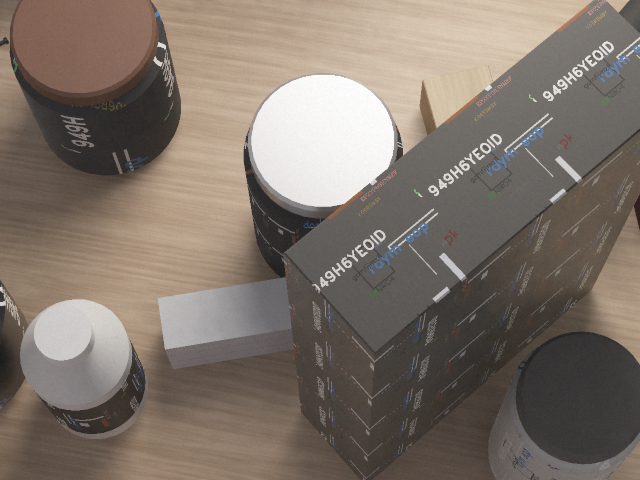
Q1. how far the block seen at column 226, row 323 from the jar seen at column 313, row 156
Measure in mm.
A1. 126 mm

Q2. how far the spot at column 616, row 375 from the spot at column 239, row 134
Measure in mm.
A2. 316 mm

Q3. how far the spot at column 264, row 395 from the spot at column 538, row 366
Measure in mm.
A3. 209 mm

